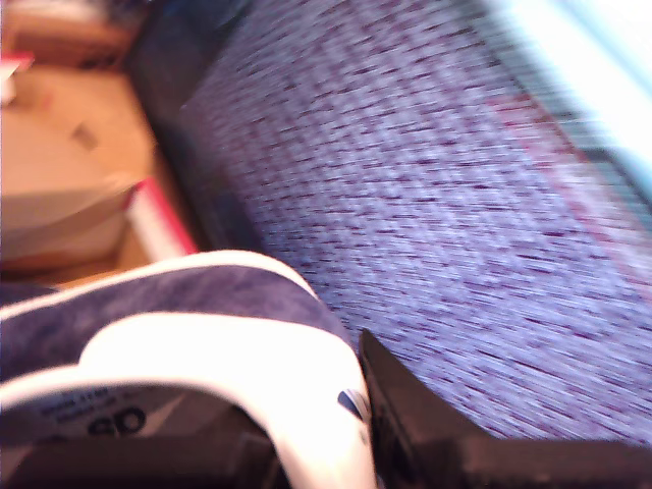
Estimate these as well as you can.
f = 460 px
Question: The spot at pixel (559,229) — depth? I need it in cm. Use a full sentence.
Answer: Measured from the camera, the spot at pixel (559,229) is 20.8 centimetres away.

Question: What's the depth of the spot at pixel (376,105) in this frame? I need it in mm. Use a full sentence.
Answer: The depth of the spot at pixel (376,105) is 264 millimetres.

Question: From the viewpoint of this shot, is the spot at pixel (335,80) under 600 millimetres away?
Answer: yes

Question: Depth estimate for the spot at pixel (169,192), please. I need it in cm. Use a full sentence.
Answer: The spot at pixel (169,192) lies at roughly 37.6 centimetres from the camera.

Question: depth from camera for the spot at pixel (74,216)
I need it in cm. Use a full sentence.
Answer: The spot at pixel (74,216) lies at roughly 34.8 centimetres from the camera.

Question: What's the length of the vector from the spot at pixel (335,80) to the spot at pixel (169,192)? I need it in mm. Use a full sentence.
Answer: The segment joining the spot at pixel (335,80) and the spot at pixel (169,192) has a length of 174 millimetres.

